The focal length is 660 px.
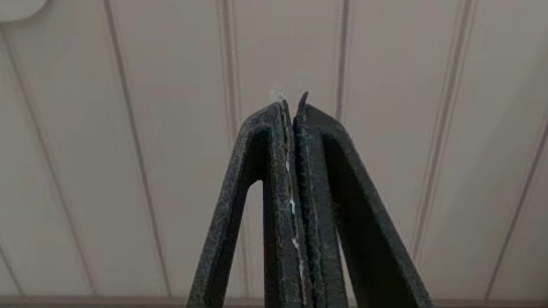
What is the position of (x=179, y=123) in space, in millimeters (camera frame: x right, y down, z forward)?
(-112, -36, 745)

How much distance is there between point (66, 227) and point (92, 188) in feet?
0.308

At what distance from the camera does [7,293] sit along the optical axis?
98.1cm

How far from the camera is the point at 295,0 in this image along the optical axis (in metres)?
0.636

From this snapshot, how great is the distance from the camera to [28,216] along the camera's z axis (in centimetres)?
85.8

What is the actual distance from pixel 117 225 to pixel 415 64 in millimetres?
449

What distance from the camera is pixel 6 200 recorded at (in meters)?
0.834

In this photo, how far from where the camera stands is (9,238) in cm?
88.8

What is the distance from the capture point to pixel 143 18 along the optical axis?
25.41 inches

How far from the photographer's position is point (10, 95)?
27.89 inches

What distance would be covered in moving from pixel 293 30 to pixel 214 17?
0.269 ft

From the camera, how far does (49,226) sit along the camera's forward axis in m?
0.872

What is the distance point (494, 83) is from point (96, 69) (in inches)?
16.94

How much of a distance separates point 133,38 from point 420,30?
0.965 feet

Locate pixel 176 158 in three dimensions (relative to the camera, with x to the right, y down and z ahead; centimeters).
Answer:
(-12.2, 0.6, 78.4)

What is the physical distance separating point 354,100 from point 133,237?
373mm

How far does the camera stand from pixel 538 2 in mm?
642

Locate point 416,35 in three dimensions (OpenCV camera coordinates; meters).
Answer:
(0.142, -0.121, 0.666)
